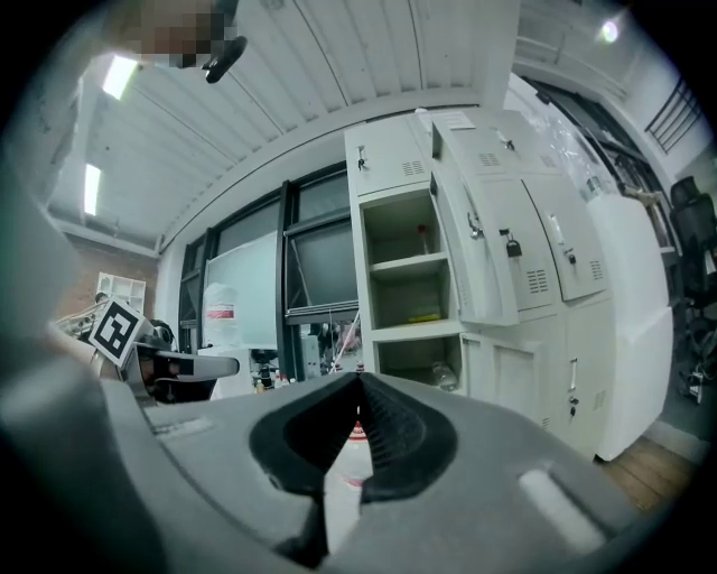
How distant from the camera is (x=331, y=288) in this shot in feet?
4.991

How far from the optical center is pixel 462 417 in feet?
0.164

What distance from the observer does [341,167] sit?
1612 mm

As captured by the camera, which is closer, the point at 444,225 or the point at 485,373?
the point at 485,373

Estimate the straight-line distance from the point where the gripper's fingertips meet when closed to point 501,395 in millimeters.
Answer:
336

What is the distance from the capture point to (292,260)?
5.264ft

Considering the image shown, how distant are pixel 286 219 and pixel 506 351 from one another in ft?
6.300

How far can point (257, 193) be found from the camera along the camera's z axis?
180.7 centimetres

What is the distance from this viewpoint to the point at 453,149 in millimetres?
233

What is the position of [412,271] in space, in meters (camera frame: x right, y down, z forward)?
(0.216, -0.061, 0.661)

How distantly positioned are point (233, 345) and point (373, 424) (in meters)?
1.424

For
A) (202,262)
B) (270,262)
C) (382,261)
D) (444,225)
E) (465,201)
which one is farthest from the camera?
(202,262)

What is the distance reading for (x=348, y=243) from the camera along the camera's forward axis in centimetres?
148.9

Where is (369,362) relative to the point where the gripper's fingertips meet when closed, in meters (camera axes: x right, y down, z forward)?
(0.036, 0.166, 0.359)

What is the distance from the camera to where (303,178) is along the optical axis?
1.706 m

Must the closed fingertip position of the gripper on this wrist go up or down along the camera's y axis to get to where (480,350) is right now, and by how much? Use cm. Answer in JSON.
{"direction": "down", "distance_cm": 9.1}

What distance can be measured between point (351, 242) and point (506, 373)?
4.644 feet

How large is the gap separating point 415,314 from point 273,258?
1510 mm

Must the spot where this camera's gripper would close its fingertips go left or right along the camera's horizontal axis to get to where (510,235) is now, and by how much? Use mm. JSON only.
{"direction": "right", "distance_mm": 232}

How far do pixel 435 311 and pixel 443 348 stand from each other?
19.2 cm

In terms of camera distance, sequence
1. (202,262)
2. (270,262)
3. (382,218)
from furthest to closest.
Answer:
(202,262) > (270,262) > (382,218)

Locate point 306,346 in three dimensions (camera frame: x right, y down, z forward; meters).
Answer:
(-0.528, 0.599, 1.599)

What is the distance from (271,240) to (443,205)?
1790mm

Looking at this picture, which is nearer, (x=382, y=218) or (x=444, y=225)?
(x=444, y=225)

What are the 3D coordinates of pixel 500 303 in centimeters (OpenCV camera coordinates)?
(20.0, 2.3, 19.9)

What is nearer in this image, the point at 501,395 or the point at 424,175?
the point at 501,395

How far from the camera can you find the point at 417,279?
33.45 inches
